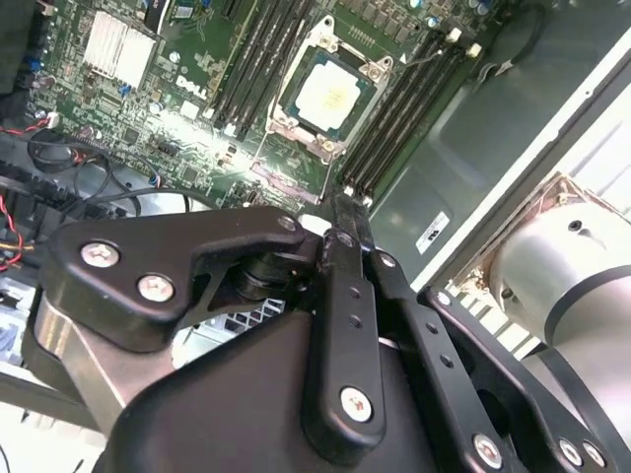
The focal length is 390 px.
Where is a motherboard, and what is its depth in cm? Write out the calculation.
Pixel: (257, 102)
Endpoints: (29, 106), (444, 106)
Apparent span = 444 - 29 = 415 px
Real span ≈ 35.5 cm
Distance from the camera = focal length * real span / apparent span = 390 * 35.5 / 415 = 33.4 cm
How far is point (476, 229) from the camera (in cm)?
22.0
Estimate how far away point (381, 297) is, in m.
0.111
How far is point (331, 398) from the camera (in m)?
0.061
